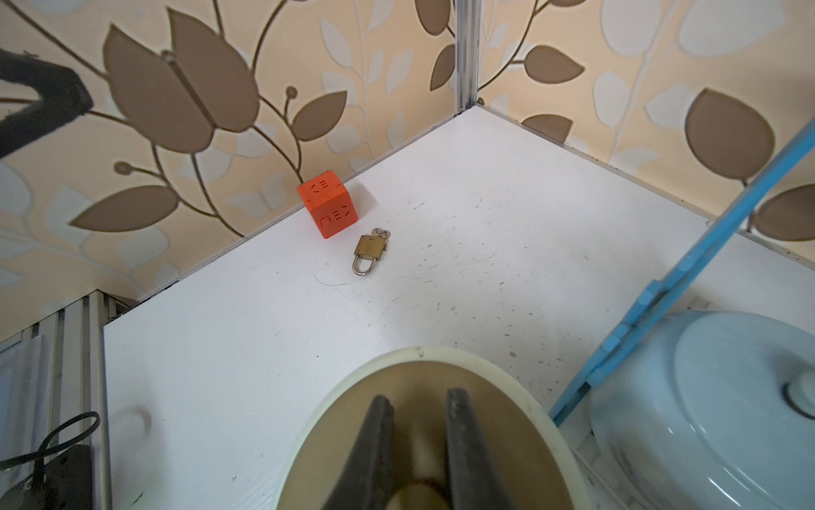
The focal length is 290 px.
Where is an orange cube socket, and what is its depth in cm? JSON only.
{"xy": [328, 206], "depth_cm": 40.8}
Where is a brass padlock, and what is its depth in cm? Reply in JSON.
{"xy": [369, 250], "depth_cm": 39.9}
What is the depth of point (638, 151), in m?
0.403
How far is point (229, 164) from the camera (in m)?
0.445
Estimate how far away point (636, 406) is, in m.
0.173
